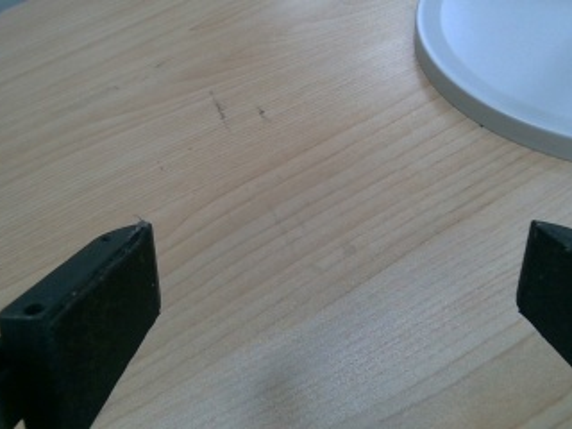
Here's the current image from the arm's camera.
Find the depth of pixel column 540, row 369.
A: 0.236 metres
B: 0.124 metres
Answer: B
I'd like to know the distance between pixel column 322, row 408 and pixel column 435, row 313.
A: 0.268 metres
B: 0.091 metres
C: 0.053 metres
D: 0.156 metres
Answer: C
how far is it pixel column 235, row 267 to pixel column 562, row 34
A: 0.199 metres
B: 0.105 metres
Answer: A
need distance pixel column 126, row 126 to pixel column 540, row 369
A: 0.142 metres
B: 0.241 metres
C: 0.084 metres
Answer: B
